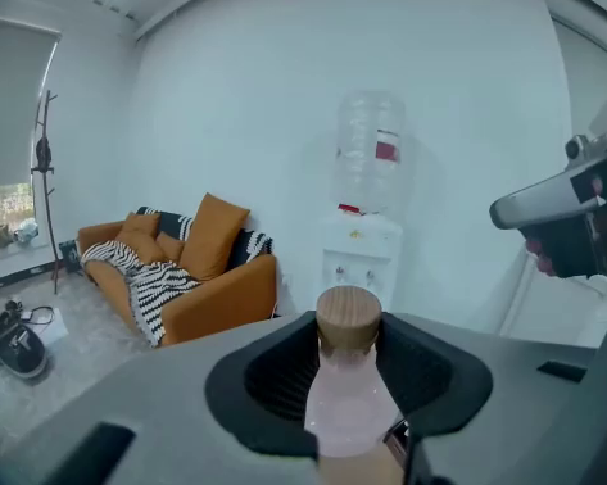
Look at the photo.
the point at <347, 264> depth value: 69 centimeters
the point at <271, 277> vs the point at <457, 77> depth delta: 66 centimeters
camera range to the orange sofa at pixel <226, 299>: 86 centimeters
depth reading for the point at <368, 250>: 64 centimeters
depth at the point at <313, 220>: 105 centimeters
the point at <180, 240> distance from lens: 138 centimeters
the point at <368, 250> distance from the orange sofa at pixel <226, 299>: 64 centimeters
